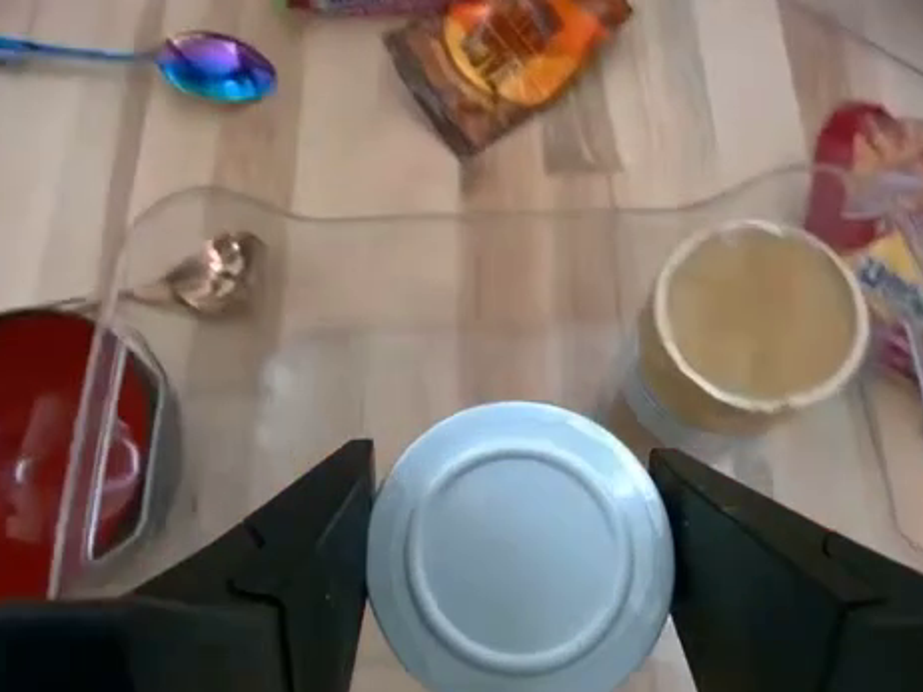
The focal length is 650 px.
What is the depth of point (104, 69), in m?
0.38
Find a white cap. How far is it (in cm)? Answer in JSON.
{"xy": [522, 559], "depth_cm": 8.8}
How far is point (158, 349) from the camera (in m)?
0.32
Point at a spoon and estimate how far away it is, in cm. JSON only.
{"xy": [210, 67], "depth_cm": 35.6}
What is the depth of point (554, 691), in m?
0.09
